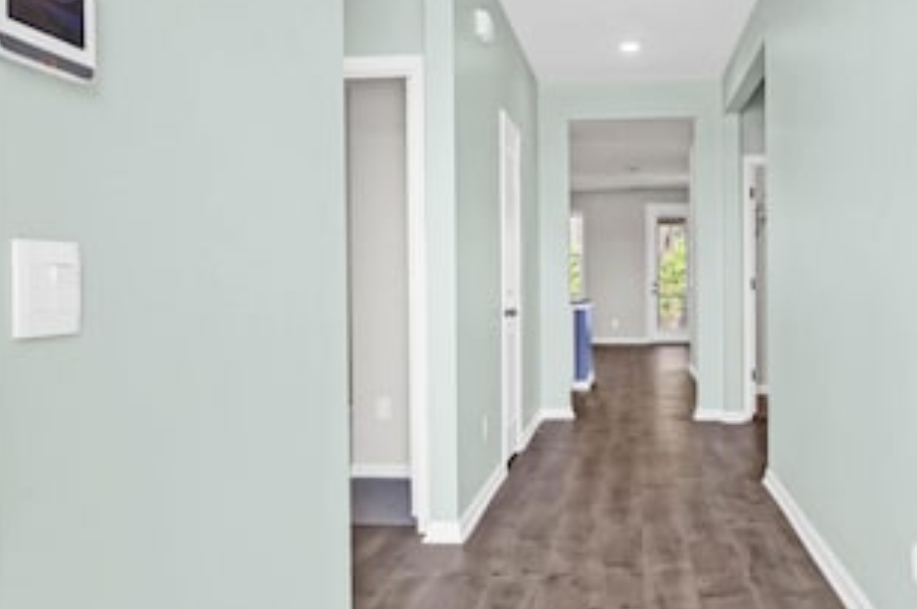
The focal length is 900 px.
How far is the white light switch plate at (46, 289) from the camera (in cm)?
106.2
